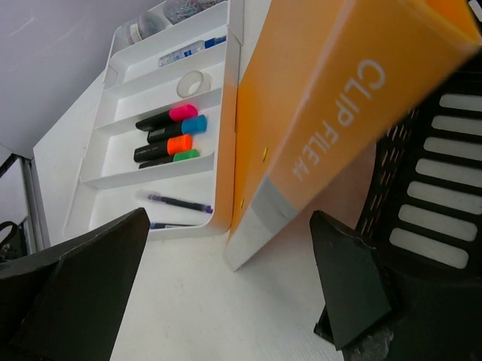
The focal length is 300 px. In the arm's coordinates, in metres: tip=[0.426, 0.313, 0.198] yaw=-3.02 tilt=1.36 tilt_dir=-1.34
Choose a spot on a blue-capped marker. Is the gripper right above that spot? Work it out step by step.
Blue-capped marker: pixel (193, 125)
Where the gripper would land: (254, 233)
Offset right in the image ≈ -0.142 m
Offset up in the image ≈ 0.203 m
Image right, in the arm's axes = (cos(yaw), sin(yaw)) = (cos(-3.02), sin(-3.02)) = (-0.993, -0.121)
Image up, in the arm's axes = (-sin(yaw), cos(yaw)) = (0.121, -0.993)
Move = offset right * image right + offset up * image up = -0.142 * (-0.993, -0.121) + 0.203 * (0.121, -0.993) = (0.166, -0.184) m
New position = tip + move = (0.426, 0.313) + (0.166, -0.184) = (0.592, 0.129) m
Distance to move = sqrt(0.166^2 + (-0.184)^2) = 0.248 m
Lined up (within 0.02 m)? 0.248 >= 0.02, so no
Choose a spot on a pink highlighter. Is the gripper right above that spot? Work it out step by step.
Pink highlighter: pixel (184, 112)
Where the gripper would land: (254, 233)
Offset right in the image ≈ -0.154 m
Offset up in the image ≈ 0.225 m
Image right, in the arm's axes = (cos(yaw), sin(yaw)) = (cos(-3.02), sin(-3.02)) = (-0.993, -0.121)
Image up, in the arm's axes = (-sin(yaw), cos(yaw)) = (0.121, -0.993)
Move = offset right * image right + offset up * image up = -0.154 * (-0.993, -0.121) + 0.225 * (0.121, -0.993) = (0.180, -0.205) m
New position = tip + move = (0.426, 0.313) + (0.180, -0.205) = (0.606, 0.108) m
Distance to move = sqrt(0.180^2 + (-0.205)^2) = 0.273 m
Lined up (within 0.02 m)? 0.273 >= 0.02, so no
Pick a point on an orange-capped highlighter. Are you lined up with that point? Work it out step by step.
Orange-capped highlighter: pixel (178, 144)
Where the gripper would land: (254, 233)
Offset right in the image ≈ -0.167 m
Offset up in the image ≈ 0.180 m
Image right, in the arm's axes = (cos(yaw), sin(yaw)) = (cos(-3.02), sin(-3.02)) = (-0.993, -0.121)
Image up, in the arm's axes = (-sin(yaw), cos(yaw)) = (0.121, -0.993)
Move = offset right * image right + offset up * image up = -0.167 * (-0.993, -0.121) + 0.180 * (0.121, -0.993) = (0.188, -0.159) m
New position = tip + move = (0.426, 0.313) + (0.188, -0.159) = (0.614, 0.154) m
Distance to move = sqrt(0.188^2 + (-0.159)^2) = 0.246 m
Lined up (within 0.02 m)? 0.246 >= 0.02, so no
